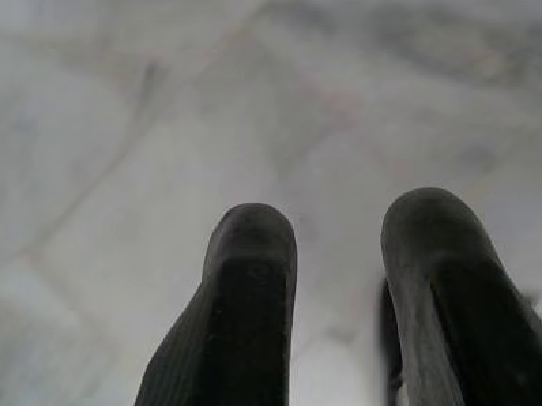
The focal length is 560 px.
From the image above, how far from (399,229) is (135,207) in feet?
1.96

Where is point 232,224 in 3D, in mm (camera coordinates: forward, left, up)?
(103, 7, -4)

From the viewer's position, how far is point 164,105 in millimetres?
657

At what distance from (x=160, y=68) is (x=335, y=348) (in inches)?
15.11

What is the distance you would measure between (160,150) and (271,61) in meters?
0.17

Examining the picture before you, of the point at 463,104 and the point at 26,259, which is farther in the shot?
the point at 26,259

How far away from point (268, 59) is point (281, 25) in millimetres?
42

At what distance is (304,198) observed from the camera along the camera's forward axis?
0.63 m

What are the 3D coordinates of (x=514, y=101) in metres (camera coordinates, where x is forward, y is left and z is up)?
(0.600, -0.271, 0.113)

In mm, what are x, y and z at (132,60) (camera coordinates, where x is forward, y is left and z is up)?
(668, 164, 169)

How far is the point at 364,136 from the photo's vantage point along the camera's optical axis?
0.62 metres

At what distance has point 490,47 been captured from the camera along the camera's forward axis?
60.5 cm

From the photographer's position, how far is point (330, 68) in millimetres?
627

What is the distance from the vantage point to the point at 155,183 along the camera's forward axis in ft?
2.16

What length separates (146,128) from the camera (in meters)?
0.66

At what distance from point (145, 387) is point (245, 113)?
577mm

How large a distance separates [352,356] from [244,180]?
0.771ft

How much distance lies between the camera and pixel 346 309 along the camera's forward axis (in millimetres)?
626

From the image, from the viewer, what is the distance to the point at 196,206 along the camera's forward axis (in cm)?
65.0
